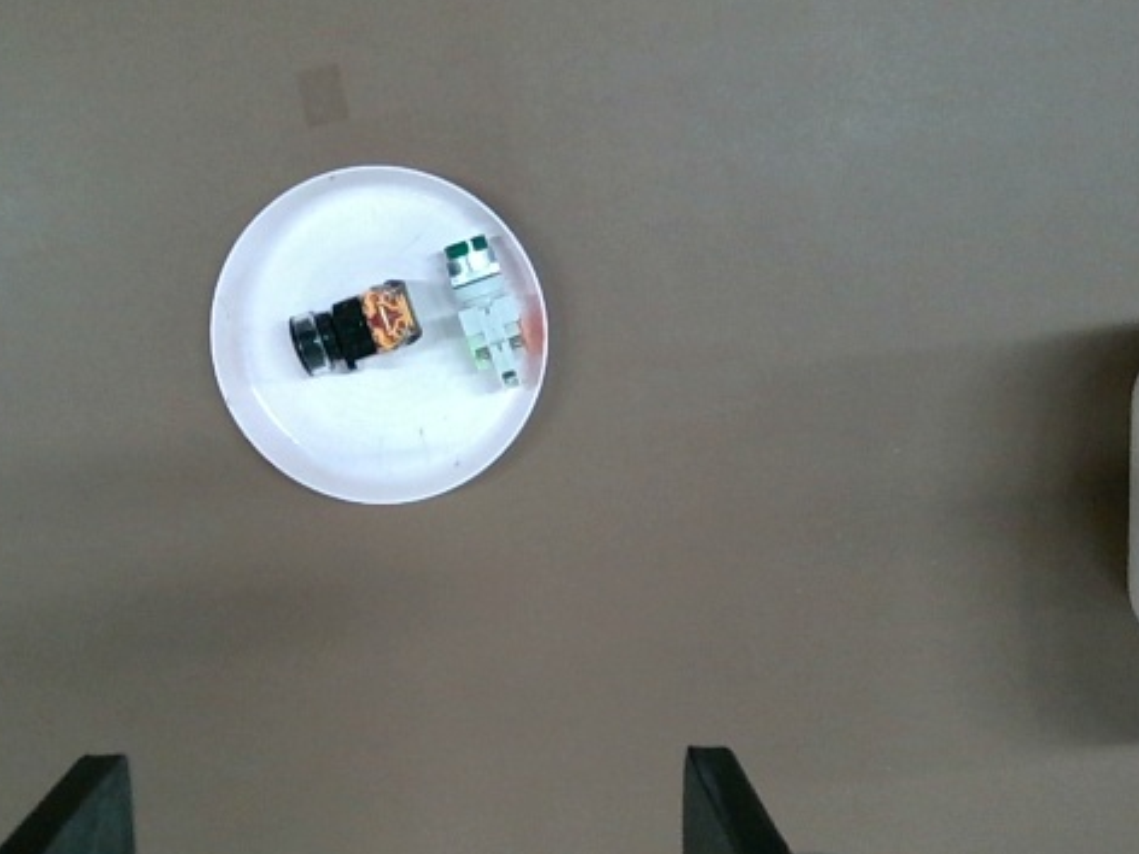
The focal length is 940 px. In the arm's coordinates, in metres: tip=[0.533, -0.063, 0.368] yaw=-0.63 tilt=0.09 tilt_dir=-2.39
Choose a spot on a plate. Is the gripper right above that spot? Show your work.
Plate: at (382, 433)
Going straight down, the gripper lands at: (466, 412)
Error right in the image ≈ -0.048 m
Error up in the image ≈ -0.011 m
Image right, in the arm's axes = (cos(yaw), sin(yaw)) = (cos(-0.63), sin(-0.63)) = (0.808, -0.589)
Image up, in the arm's axes = (-sin(yaw), cos(yaw)) = (0.589, 0.808)
Move = error right · image right + error up · image up = -0.048 · (0.808, -0.589) + (-0.011) · (0.589, 0.808) = (-0.045, 0.019) m
Goal = tip + move = (0.533, -0.063) + (-0.045, 0.019) = (0.488, -0.044) m
Distance to move = √((-0.045)² + 0.019²) = 0.049 m
Lined up (within 0.02 m)? 0.049 ≥ 0.02, so no
